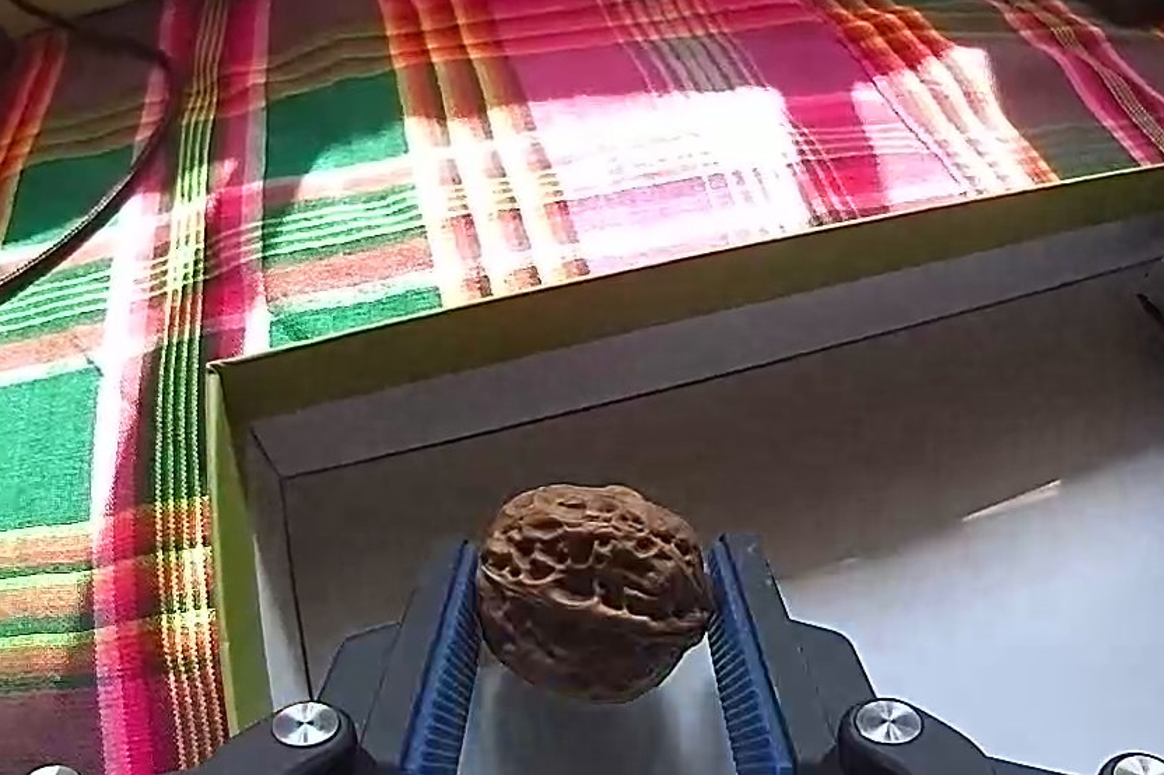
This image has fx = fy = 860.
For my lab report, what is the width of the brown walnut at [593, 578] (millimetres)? 30 millimetres
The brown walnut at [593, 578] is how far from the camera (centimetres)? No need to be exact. 11 centimetres
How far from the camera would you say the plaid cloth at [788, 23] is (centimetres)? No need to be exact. 24 centimetres
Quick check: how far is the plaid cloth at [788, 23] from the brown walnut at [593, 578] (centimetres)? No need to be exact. 19 centimetres
